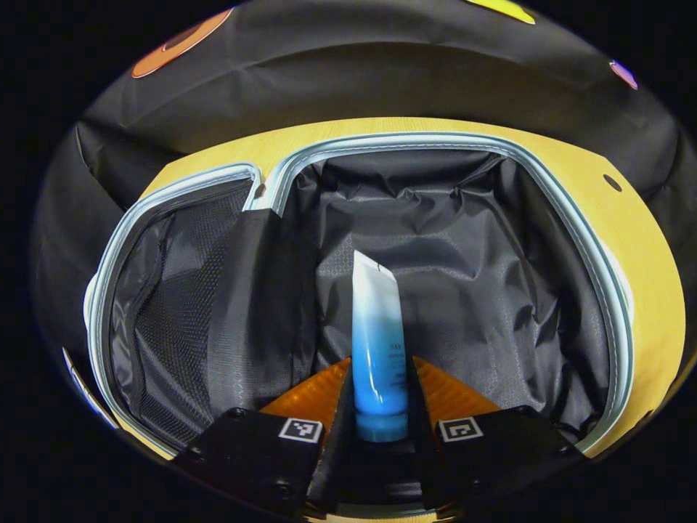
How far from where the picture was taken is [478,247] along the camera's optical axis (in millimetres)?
168

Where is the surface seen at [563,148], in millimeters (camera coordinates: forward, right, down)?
(249, 409, -266)

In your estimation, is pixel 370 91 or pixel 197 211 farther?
pixel 370 91

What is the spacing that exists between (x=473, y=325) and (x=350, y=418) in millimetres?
111

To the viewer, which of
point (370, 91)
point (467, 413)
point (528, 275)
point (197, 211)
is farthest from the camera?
point (370, 91)

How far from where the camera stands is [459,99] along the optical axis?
258 millimetres

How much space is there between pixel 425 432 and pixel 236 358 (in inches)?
3.47

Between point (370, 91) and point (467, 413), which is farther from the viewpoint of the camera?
point (370, 91)

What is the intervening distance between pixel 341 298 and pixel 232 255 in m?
0.08

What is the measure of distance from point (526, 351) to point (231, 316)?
0.633 feet

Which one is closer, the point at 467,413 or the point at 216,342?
the point at 467,413

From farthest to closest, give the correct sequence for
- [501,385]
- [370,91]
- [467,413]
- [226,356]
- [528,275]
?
[370,91]
[528,275]
[501,385]
[226,356]
[467,413]

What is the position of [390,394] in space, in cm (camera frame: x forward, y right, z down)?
(9.9, 1.8, 7.7)

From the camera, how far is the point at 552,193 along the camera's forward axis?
0.392 feet

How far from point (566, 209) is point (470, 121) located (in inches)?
12.56

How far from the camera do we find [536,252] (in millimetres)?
142

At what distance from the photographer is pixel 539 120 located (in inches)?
9.50

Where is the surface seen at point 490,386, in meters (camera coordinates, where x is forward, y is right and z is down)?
(0.116, 0.095, 0.101)

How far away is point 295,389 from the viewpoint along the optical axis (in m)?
0.10

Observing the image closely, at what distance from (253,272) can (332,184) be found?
0.13 m

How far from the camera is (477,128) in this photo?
0.28 m

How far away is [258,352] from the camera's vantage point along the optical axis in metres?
0.10

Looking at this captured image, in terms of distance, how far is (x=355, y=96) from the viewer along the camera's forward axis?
0.28 metres
